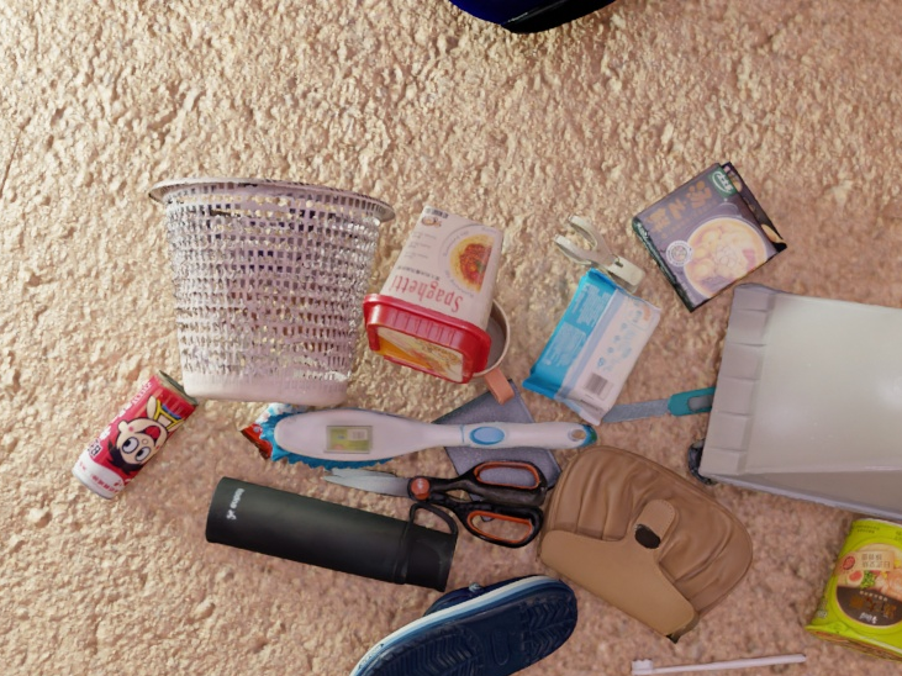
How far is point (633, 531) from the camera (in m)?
1.066
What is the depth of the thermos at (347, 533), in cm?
113.8
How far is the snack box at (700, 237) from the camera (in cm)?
115.6
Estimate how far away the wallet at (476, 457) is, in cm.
116.0
